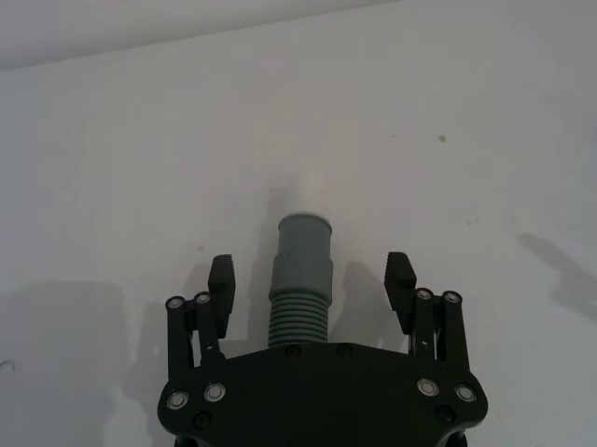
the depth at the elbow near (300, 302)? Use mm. Estimated at 147 mm.
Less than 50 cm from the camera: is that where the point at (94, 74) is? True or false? true
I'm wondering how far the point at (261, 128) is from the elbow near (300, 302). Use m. approx 0.138 m
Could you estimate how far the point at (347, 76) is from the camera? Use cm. Somewhere near 26.9 cm.
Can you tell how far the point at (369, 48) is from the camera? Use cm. 28.9 cm from the camera.
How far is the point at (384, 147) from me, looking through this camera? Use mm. That's 234 mm.
